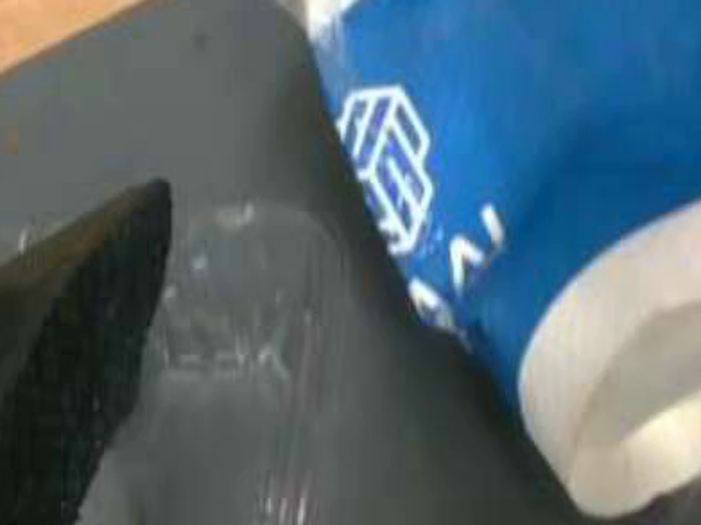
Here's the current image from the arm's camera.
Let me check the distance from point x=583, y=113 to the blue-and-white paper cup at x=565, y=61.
0.4 inches
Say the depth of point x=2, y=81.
10.8 inches
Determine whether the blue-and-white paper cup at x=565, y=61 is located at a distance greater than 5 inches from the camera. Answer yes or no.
yes
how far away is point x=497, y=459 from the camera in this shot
7.4 inches
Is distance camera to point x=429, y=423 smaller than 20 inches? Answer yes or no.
yes
